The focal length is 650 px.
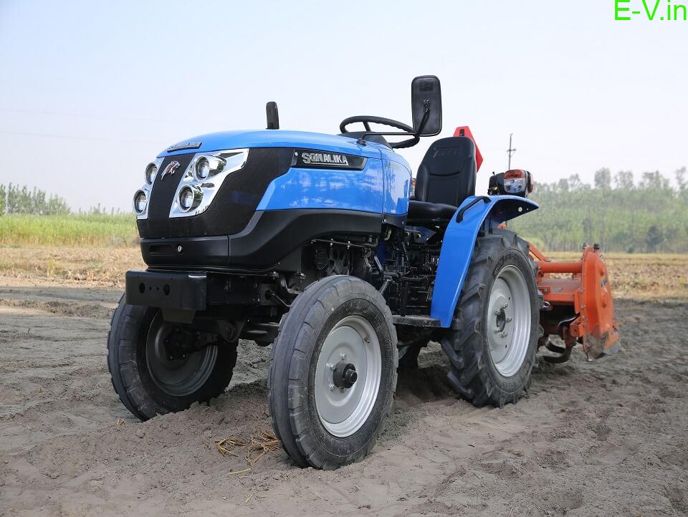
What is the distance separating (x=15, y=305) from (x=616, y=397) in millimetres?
7526

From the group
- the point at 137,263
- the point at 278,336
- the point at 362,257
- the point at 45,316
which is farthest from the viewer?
the point at 137,263

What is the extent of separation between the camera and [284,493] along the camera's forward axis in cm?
278

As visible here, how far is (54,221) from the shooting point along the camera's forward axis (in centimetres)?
2050

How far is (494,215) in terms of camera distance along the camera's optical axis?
490 centimetres

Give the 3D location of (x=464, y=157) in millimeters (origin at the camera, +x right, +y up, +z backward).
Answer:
(937, 787, -5055)

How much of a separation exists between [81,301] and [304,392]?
752 centimetres

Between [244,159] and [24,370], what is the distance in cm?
308

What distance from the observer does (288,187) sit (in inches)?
131

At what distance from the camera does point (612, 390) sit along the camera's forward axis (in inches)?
190

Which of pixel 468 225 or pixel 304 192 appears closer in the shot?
pixel 304 192

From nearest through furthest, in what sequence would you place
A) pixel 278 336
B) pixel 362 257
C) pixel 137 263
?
pixel 278 336
pixel 362 257
pixel 137 263

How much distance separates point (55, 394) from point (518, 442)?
3.09 metres

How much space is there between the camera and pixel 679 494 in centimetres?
271

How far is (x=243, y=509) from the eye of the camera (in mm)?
2637

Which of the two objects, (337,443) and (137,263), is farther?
(137,263)

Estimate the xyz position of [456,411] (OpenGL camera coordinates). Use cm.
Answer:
(72, -98, -416)

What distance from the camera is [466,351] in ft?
13.4

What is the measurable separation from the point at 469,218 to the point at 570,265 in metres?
1.47

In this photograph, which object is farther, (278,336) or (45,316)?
(45,316)

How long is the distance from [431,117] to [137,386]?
2.43 m

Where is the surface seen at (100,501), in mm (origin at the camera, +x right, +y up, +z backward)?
(-1028, -1028, -2752)

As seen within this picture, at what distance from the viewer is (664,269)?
18484mm
